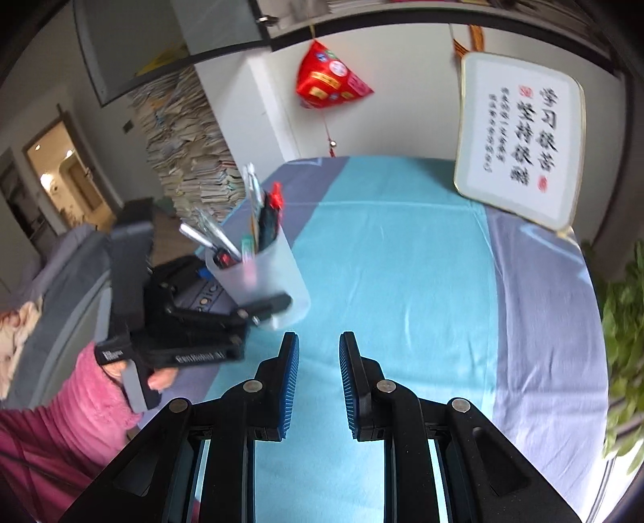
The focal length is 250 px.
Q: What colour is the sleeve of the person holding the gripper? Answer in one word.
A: Pink
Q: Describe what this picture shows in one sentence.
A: A person in a fuzzy sleeve uses a hand-held gripper to grasp a cup of pens on a cloth-covered table, with another gripper's black jaws in the foreground and hanging decorations behind.
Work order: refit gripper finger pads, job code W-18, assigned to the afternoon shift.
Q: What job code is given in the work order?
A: The job code is W-18.
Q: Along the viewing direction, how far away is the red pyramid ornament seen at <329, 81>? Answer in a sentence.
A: That's 438 mm.
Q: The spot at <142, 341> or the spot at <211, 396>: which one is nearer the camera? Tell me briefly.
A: the spot at <142, 341>
